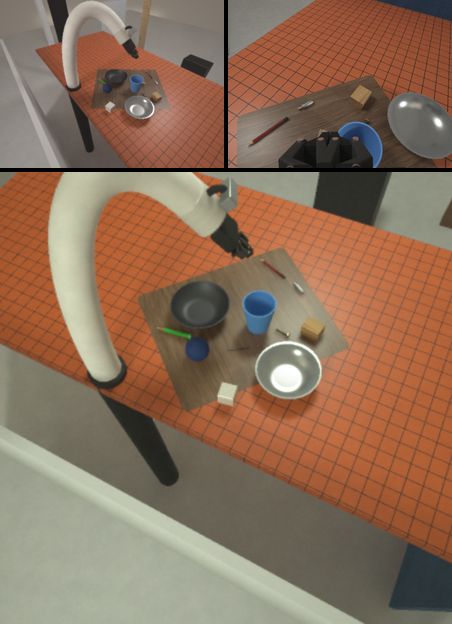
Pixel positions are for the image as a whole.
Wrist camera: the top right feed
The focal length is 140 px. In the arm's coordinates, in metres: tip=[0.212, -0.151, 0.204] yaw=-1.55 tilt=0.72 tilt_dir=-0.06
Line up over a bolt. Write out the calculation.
Bolt: pixel (366, 121)
Where the gripper would land if lowered straight down: (330, 166)
Error right in the image: about 0.082 m
Error up in the image: about 0.088 m
Image right, in the arm's axes = (cos(yaw), sin(yaw)) = (cos(-1.55), sin(-1.55)) = (0.021, -1.000)
Image up, in the arm's axes = (-sin(yaw), cos(yaw)) = (1.000, 0.021)
Move = error right * image right + error up * image up = 0.082 * (0.021, -1.000) + 0.088 * (1.000, 0.021) = (0.090, -0.080) m
New position = tip + move = (0.212, -0.151) + (0.090, -0.080) = (0.302, -0.231) m
Length of the move = sqrt(0.090^2 + (-0.080)^2) = 0.120 m
Lined up before the move (within 0.02 m)? 0.120 >= 0.02, so no
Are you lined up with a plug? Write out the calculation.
Plug: pixel (306, 105)
Where the gripper would land if lowered straight down: (330, 166)
Error right in the image: about -0.061 m
Error up in the image: about 0.126 m
Image right, in the arm's axes = (cos(yaw), sin(yaw)) = (cos(-1.55), sin(-1.55)) = (0.021, -1.000)
Image up, in the arm's axes = (-sin(yaw), cos(yaw)) = (1.000, 0.021)
Move = error right * image right + error up * image up = -0.061 * (0.021, -1.000) + 0.126 * (1.000, 0.021) = (0.125, 0.064) m
New position = tip + move = (0.212, -0.151) + (0.125, 0.064) = (0.337, -0.087) m
Length of the move = sqrt(0.125^2 + 0.064^2) = 0.140 m
Lined up (within 0.02 m)? 0.140 >= 0.02, so no
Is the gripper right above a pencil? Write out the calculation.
Pencil: pixel (268, 131)
Where the gripper would land if lowered straight down: (330, 166)
Error right in the image: about -0.134 m
Error up in the image: about 0.065 m
Image right, in the arm's axes = (cos(yaw), sin(yaw)) = (cos(-1.55), sin(-1.55)) = (0.021, -1.000)
Image up, in the arm's axes = (-sin(yaw), cos(yaw)) = (1.000, 0.021)
Move = error right * image right + error up * image up = -0.134 * (0.021, -1.000) + 0.065 * (1.000, 0.021) = (0.062, 0.135) m
New position = tip + move = (0.212, -0.151) + (0.062, 0.135) = (0.274, -0.016) m
Length of the move = sqrt(0.062^2 + 0.135^2) = 0.149 m
Lined up (within 0.02 m)? 0.149 >= 0.02, so no
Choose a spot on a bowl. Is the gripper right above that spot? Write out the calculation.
Bowl: pixel (422, 125)
Where the gripper would land if lowered straight down: (330, 166)
Error right in the image: about 0.215 m
Error up in the image: about 0.080 m
Image right, in the arm's axes = (cos(yaw), sin(yaw)) = (cos(-1.55), sin(-1.55)) = (0.021, -1.000)
Image up, in the arm's axes = (-sin(yaw), cos(yaw)) = (1.000, 0.021)
Move = error right * image right + error up * image up = 0.215 * (0.021, -1.000) + 0.080 * (1.000, 0.021) = (0.085, -0.213) m
New position = tip + move = (0.212, -0.151) + (0.085, -0.213) = (0.297, -0.364) m
Length of the move = sqrt(0.085^2 + (-0.213)^2) = 0.229 m
Lined up (within 0.02 m)? 0.229 >= 0.02, so no
